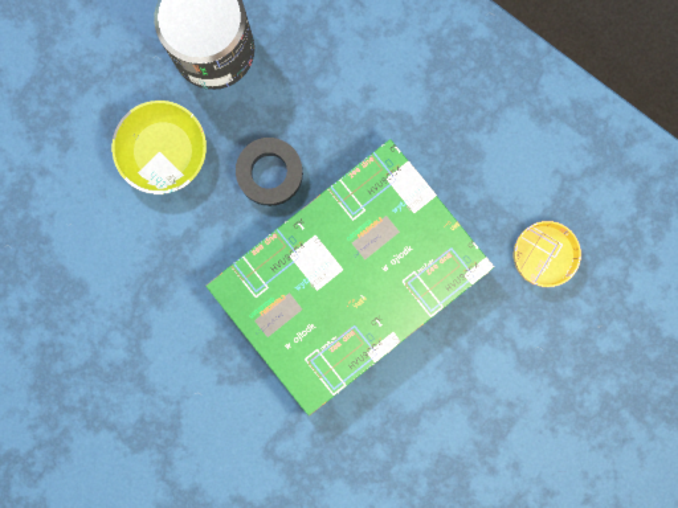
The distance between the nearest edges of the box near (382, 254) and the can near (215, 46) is 5 in.
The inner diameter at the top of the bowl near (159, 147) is 3 in.
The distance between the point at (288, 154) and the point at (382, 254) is 5 in.
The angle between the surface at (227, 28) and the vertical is 90°.
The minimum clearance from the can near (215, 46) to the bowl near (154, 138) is 1 in.
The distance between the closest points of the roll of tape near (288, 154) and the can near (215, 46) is 2 in.
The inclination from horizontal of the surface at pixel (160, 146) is 0°.
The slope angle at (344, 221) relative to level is 0°.
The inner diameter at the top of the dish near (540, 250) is 2 in.
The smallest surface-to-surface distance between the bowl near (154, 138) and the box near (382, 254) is 3 in.
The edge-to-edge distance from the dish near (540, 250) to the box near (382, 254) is 1 in.
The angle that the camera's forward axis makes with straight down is 4°.
